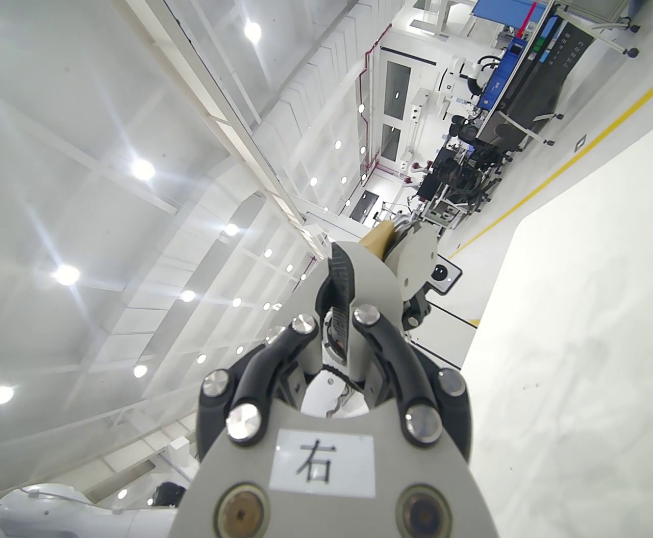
What depth does the camera see pixel (x=287, y=104) at in cm? Roughly is fine. Answer in a sentence. It's about 363 centimetres away.
How distant is pixel (x=119, y=434) from pixel (x=412, y=257) in cm? Roughly is fine. Answer in a sentence. It's about 575 centimetres.
Estimate how far from the lens pixel (x=445, y=405) is. Report lengths in cm. Roughly is fine. Tell me briefly. Approximately 6 centimetres.
what depth is pixel (x=277, y=348) at
Report lengths in cm. Roughly is fine. Answer in a sentence. It's about 8 centimetres away.
Along the optical axis, what's the offset from pixel (x=412, y=257) to pixel (x=472, y=280) in cm? Roughly is fine. Tell me briefly. Roughly 266 centimetres farther from the camera.
